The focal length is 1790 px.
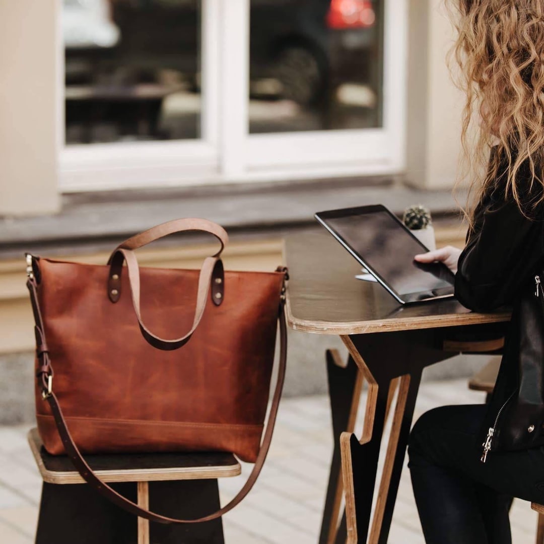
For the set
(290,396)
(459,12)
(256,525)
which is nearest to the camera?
(459,12)

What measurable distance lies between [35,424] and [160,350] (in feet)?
11.5

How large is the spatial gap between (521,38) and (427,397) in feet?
15.9

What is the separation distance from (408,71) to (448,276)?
4565mm

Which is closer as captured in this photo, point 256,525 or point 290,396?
point 256,525

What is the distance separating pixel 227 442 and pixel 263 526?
1.85m

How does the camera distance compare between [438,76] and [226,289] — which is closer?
[226,289]

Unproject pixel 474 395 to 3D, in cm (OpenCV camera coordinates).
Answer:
(93, 57, 828)

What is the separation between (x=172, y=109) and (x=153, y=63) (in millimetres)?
636

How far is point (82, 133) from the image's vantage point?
26.7 feet

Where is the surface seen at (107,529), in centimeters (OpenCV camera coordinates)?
(-41, 64, 445)

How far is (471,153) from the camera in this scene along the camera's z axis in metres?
4.20

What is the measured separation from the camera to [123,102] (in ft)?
29.3

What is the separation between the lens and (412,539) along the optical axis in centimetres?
566

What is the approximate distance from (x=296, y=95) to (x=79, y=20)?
1.41m

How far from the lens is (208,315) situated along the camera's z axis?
154 inches

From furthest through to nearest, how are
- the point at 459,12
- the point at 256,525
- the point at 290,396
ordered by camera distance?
the point at 290,396 → the point at 256,525 → the point at 459,12

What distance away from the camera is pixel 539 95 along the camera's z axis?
3508mm

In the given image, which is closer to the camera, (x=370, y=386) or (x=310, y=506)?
(x=370, y=386)

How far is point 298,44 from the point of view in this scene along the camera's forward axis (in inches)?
369

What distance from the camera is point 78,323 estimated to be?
152 inches

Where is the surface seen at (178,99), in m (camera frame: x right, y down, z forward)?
(-0.46, -0.84, 8.74)

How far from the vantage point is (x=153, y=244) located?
7377 mm
